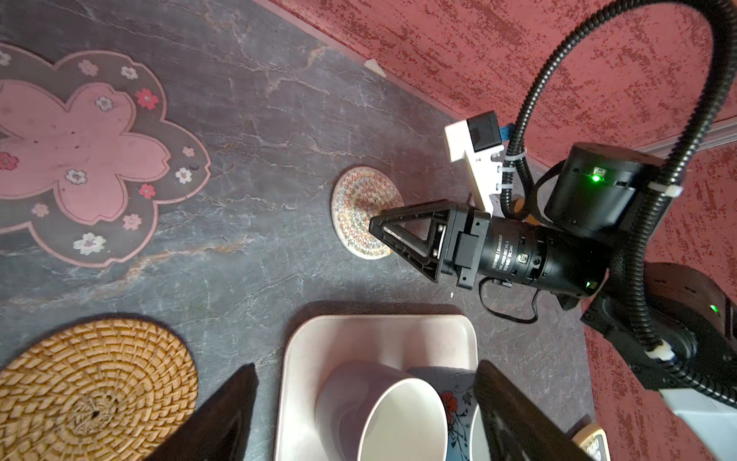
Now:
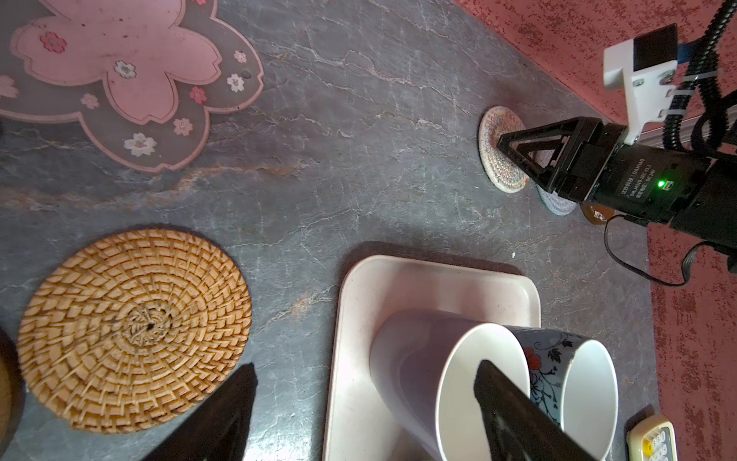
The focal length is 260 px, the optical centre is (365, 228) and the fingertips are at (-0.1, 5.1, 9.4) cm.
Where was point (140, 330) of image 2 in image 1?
[84, 420]
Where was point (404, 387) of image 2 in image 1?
[341, 443]
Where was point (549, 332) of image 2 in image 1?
[467, 375]
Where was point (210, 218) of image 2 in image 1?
[157, 301]
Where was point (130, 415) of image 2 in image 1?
out of view
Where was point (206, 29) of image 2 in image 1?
[156, 131]
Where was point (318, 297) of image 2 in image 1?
[264, 361]
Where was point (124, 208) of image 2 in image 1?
[72, 303]
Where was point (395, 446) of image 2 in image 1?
out of view
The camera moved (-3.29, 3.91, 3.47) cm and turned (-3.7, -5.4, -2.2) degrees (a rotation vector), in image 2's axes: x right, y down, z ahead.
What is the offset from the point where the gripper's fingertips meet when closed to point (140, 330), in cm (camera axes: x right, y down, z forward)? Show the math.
In image 1: (84, 420)
Lens distortion: small, but non-square pixels can throw off triangulation
Depth ≈ 15.2 cm
Right of the camera ≈ -13.2 cm
Down from the camera ≈ 5.6 cm
From the fingertips = (right, down, depth) − fingertips = (-13.2, 5.6, 15.2) − (-0.1, 5.1, 9.4) = (-13.1, 0.5, 5.8) cm
Would closing now pinch that exact spot? no
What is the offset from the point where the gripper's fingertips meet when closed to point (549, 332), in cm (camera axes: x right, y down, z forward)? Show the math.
In image 1: (467, 375)
Lens distortion: small
Corrected for the turn = (467, 375) rotated by (3.7, 5.4, 2.2) degrees = (487, 363)
Parallax in x = 487 − 549 = -62 px
Pixels from centre = 487 − 365 = 122 px
Depth = (focal length × move right − pixels from centre × move ahead) ÷ parallax = (260 × (-3.29) − 122 × 3.47) ÷ (-62) = (-855.4 − 423.34) ÷ (-62) = -1278.74 ÷ (-62) = 20.6 cm
Right of the camera ≈ 14.6 cm
Down from the camera ≈ 7.7 cm
From the fingertips = (right, down, depth) − fingertips = (14.6, 7.7, 20.6) − (-0.1, 5.1, 9.4) = (14.7, 2.6, 11.2) cm
Would closing now pinch that exact spot? no
